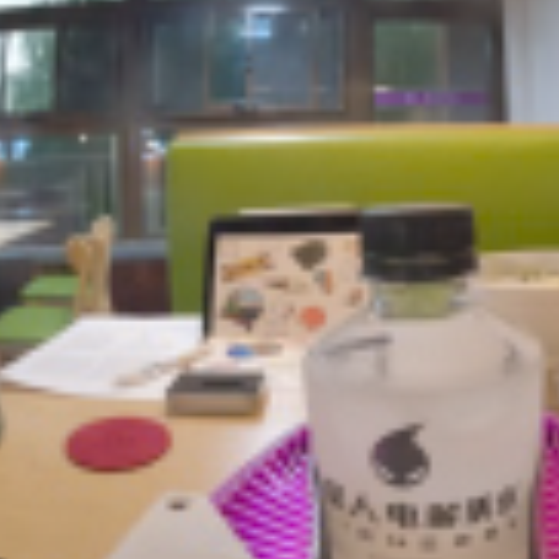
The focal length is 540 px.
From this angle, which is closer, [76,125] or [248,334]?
[248,334]

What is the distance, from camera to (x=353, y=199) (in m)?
1.117

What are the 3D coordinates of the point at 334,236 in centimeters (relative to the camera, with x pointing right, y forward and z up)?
(7.1, 69.7, 5.6)

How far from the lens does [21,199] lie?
2.751 metres

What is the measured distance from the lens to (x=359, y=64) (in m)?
2.682

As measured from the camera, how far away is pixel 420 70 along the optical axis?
8.818 feet

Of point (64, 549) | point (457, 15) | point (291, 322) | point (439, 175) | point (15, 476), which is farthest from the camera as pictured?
point (457, 15)

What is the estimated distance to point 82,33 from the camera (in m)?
2.602

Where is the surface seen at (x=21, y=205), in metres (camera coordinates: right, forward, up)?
(-1.492, 2.757, 0.346)

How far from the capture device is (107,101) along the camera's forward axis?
2684mm

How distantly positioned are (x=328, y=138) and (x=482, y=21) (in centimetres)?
215.0

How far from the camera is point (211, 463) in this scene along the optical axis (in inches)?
14.81

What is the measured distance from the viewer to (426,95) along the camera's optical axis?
271.0 cm

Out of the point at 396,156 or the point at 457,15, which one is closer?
the point at 396,156

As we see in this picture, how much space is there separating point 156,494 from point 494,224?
93.7 centimetres

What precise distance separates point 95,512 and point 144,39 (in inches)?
109.40

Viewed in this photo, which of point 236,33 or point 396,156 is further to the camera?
point 236,33

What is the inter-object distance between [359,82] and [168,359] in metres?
2.444

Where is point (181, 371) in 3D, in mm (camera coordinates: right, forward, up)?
(-98, 510, -89)

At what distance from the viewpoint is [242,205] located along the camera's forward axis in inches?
46.41

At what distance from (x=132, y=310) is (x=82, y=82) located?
1223 mm

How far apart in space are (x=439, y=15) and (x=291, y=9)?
2.719 feet

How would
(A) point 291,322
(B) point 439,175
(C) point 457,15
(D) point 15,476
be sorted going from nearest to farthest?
1. (D) point 15,476
2. (A) point 291,322
3. (B) point 439,175
4. (C) point 457,15
